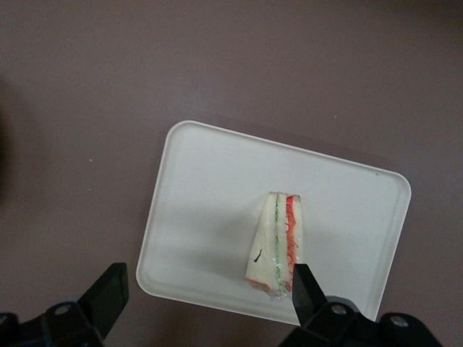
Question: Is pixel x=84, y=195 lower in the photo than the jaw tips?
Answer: no

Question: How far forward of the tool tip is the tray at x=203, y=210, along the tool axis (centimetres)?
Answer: 25.5 cm

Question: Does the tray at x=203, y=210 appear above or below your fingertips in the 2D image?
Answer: above

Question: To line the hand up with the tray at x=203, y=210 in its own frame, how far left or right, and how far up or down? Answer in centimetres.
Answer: left: 3.1 cm; down: 3.9 cm

